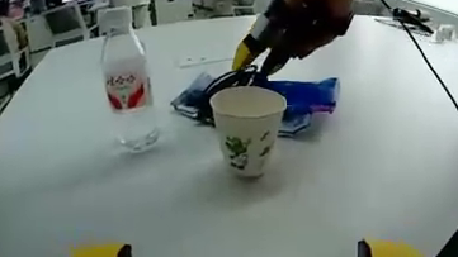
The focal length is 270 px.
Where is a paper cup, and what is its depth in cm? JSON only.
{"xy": [256, 120], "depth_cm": 24.0}
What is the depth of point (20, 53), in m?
1.910
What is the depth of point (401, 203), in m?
0.244
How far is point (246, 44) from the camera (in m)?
0.368
